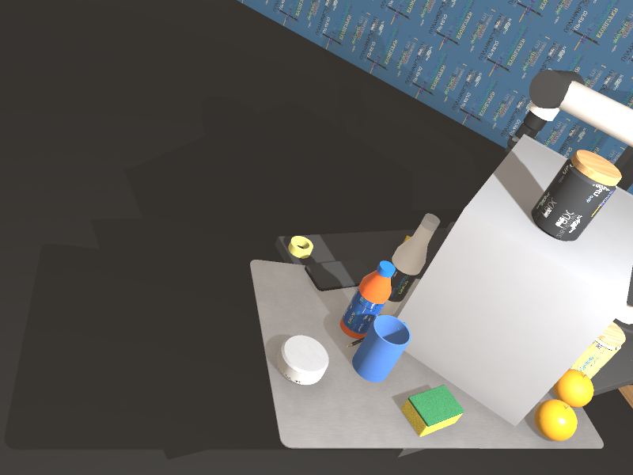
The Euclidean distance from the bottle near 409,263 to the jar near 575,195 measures 317 mm.
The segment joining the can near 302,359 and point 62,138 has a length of 2141 mm.
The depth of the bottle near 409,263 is 1146 mm.
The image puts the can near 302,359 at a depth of 1015 mm.
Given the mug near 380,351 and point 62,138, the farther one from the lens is point 62,138.
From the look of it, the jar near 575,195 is 969 mm from the camera.
